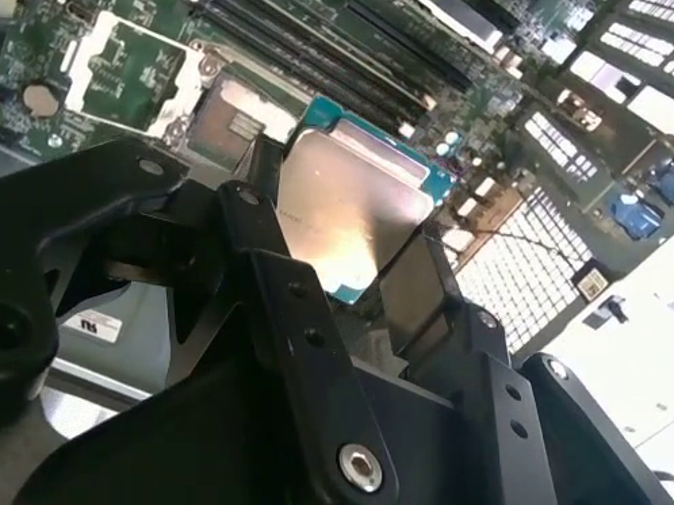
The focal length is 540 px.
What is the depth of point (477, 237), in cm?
35.0
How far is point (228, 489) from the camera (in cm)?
6.2
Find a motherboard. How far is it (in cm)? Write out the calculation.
Pixel: (183, 23)
Endpoints: (7, 38), (575, 38)
Span in pixels = 575 - 7 = 568 px
Real span: about 33.5 cm
Distance = focal length * real span / span in pixels = 540 * 33.5 / 568 = 31.8 cm
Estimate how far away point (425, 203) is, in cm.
14.3
